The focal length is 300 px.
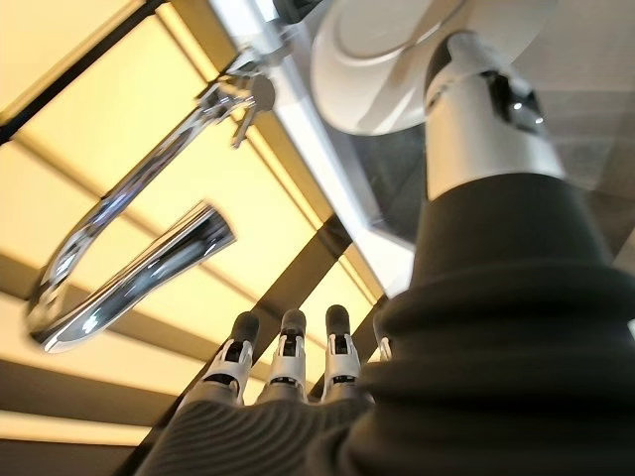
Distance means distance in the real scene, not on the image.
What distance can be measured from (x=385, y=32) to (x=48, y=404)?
662 mm

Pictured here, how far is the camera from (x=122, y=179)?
39.2 cm

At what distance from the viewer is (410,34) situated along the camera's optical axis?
9.19 inches

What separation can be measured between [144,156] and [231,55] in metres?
0.183

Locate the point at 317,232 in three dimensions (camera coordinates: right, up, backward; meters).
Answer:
(0.002, 0.028, -0.694)

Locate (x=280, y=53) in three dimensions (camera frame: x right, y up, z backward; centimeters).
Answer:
(-4.5, 24.0, -38.2)

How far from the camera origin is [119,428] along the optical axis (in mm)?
568

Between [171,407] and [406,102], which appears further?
[171,407]

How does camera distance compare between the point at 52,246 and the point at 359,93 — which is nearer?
the point at 359,93

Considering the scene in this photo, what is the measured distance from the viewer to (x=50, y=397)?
0.464 metres

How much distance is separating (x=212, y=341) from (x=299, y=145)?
1.424 feet

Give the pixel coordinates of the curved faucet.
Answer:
(140,258)

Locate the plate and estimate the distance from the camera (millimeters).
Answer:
(387, 51), 243 millimeters

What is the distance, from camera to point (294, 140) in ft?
1.820

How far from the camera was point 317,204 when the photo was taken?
2.155 ft

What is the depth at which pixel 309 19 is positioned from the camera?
13.21 inches

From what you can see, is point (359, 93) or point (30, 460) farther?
point (30, 460)

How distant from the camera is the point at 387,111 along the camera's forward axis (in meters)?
0.236

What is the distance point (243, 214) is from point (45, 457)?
1.656 feet
